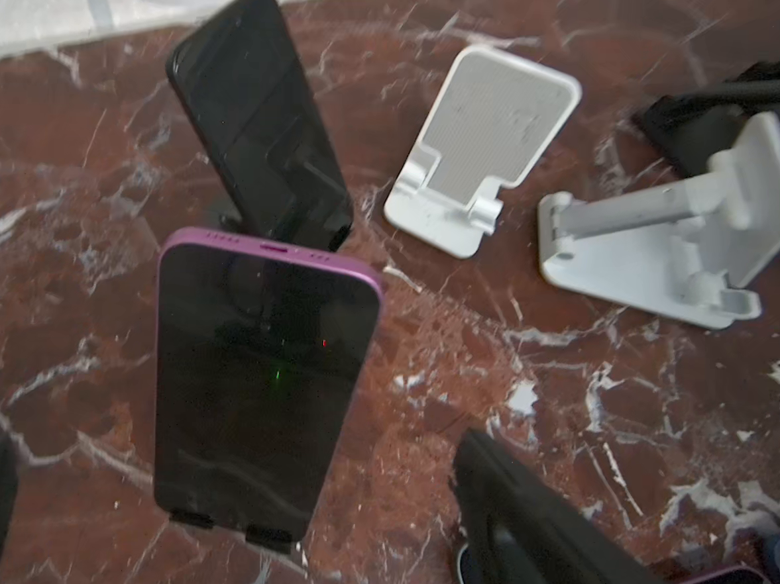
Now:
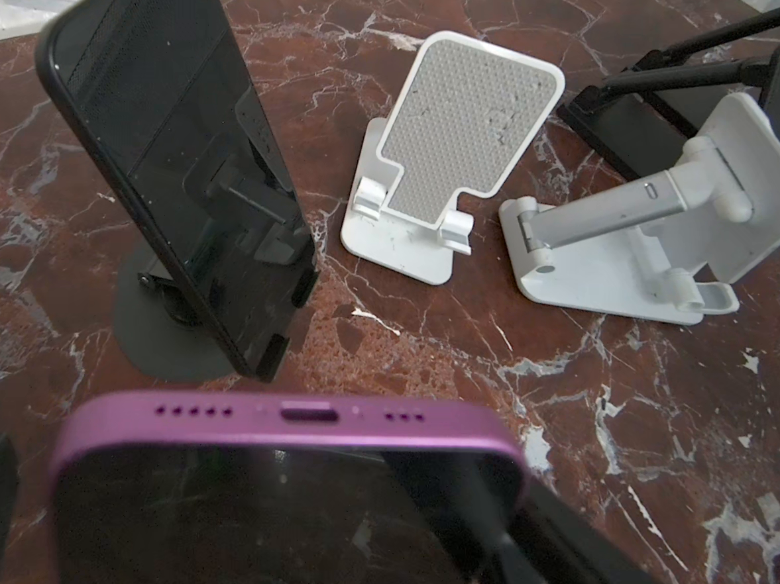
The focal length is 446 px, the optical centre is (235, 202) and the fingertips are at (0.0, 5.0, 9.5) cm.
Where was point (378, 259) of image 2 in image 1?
[413, 230]
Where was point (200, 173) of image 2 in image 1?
[282, 147]
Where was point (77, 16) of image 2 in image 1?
[190, 41]
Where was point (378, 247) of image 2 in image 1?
[414, 220]
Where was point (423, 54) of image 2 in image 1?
[458, 63]
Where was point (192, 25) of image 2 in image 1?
[265, 52]
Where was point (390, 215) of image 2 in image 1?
[427, 194]
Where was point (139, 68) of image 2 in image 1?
[224, 73]
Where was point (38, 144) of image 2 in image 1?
[157, 113]
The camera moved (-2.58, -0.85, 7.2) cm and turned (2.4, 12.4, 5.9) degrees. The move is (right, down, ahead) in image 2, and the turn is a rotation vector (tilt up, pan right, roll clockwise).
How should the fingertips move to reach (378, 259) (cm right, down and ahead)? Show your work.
Match in image 1: (413, 230)
Lens distortion: small
With the camera's turn undone = (413, 230) rotated by (-2.4, -12.4, -5.9) degrees = (312, 234)
Parallax in x = 312 − 378 = -66 px
Pixels from centre = 312 − 235 = 77 px
Depth = (focal length × move right − pixels from centre × move ahead) / parallax = (446 × (-2.58) − 77 × 7.2) / (-66) = (-1150.68 − 554.4) / (-66) = -1705.08 / (-66) = 25.8 cm
Right of the camera ≈ 8.3 cm
Down from the camera ≈ 3.1 cm
From the fingertips = (right, down, depth) − fingertips = (8.3, 3.1, 25.8) − (0.0, 5.0, 9.5) = (8.3, -1.9, 16.3) cm
Would closing now pinch that exact spot? no
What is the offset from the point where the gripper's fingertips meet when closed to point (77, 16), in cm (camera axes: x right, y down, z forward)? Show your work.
Match in image 1: (190, 41)
Lens distortion: small, but non-square pixels can throw off triangulation
Depth by eye ≈ 11.2 cm
Right of the camera ≈ -4.0 cm
Down from the camera ≈ -4.4 cm
From the fingertips = (right, down, depth) − fingertips = (-4.0, -4.4, 11.2) − (0.0, 5.0, 9.5) = (-4.0, -9.4, 1.7) cm
Would closing now pinch that exact spot? no
